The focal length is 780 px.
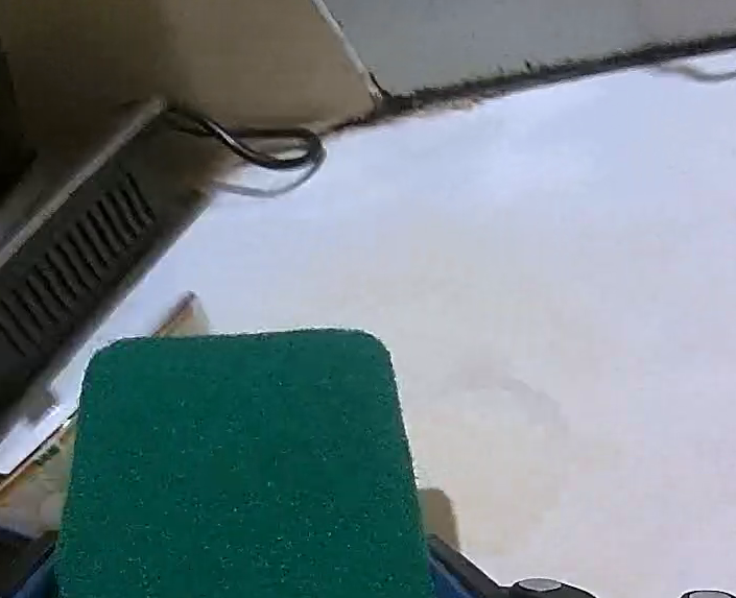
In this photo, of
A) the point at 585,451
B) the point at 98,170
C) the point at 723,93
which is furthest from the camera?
the point at 98,170

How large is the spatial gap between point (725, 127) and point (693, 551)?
19.1cm

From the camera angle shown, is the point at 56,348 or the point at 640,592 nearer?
the point at 640,592

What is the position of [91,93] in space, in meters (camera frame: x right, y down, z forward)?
(-0.209, -0.163, 0.564)

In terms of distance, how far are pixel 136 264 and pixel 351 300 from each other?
0.216 meters

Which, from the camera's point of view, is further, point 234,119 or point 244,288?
point 234,119

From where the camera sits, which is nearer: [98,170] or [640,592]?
[640,592]

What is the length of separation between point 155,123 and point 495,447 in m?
0.322

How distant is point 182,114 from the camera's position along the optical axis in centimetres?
46.5

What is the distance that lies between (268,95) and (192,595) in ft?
1.401

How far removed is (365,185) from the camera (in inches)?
16.18

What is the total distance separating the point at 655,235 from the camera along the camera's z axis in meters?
0.264

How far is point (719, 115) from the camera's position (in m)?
0.299

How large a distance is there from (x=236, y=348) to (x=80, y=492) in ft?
0.141

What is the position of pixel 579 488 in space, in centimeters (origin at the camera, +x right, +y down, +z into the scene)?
(5.8, 4.9, 20.0)

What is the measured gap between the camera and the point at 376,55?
1.448 feet

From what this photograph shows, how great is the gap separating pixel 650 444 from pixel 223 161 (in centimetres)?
42.0

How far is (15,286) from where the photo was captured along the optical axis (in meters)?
0.397

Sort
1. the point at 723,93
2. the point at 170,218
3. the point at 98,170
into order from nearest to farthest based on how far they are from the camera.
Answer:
the point at 723,93 < the point at 98,170 < the point at 170,218

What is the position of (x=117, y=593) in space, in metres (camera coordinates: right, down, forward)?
(-0.037, 0.044, 0.106)

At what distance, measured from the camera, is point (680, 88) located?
33.0cm

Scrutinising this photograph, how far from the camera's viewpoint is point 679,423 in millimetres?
200

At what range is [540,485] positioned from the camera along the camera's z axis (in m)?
0.208
